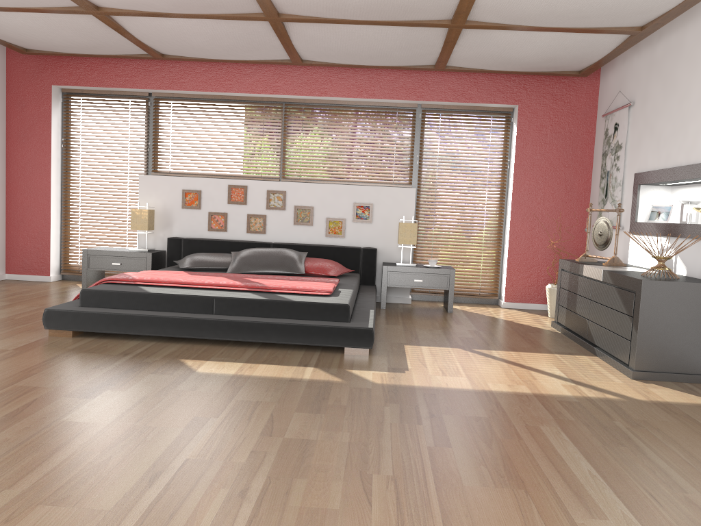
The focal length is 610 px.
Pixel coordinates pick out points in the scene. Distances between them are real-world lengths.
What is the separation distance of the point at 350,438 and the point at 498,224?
4463 mm

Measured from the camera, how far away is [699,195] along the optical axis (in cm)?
460

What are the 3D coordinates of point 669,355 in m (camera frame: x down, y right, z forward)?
(0.56, 1.93, 3.67)

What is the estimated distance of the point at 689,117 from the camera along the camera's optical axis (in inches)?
170

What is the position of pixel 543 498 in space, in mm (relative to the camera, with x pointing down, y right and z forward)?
(789, 649, 2037)

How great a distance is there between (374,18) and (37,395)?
3360 mm

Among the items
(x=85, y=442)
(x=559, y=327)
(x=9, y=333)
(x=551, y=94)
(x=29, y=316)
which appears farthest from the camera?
(x=551, y=94)

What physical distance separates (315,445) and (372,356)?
156 centimetres

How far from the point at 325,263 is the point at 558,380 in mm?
2660

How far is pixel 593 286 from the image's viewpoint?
445 centimetres

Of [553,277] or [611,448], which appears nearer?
[611,448]

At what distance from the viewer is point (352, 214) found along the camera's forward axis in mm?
6296

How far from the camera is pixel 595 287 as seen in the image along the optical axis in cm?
442

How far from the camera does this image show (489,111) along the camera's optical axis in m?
6.45

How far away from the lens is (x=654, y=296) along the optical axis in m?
3.65

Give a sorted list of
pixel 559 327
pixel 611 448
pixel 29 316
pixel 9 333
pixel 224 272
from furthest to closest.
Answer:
pixel 224 272, pixel 559 327, pixel 29 316, pixel 9 333, pixel 611 448

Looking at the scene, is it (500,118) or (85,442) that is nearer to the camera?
(85,442)

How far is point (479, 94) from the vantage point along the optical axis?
6232mm

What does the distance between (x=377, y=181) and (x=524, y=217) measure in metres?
1.58

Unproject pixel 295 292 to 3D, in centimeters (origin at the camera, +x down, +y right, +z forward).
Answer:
(21, -40, 437)

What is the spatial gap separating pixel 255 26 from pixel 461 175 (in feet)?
8.85

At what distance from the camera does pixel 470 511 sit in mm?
1920

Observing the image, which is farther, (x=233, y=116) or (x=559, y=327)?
(x=233, y=116)
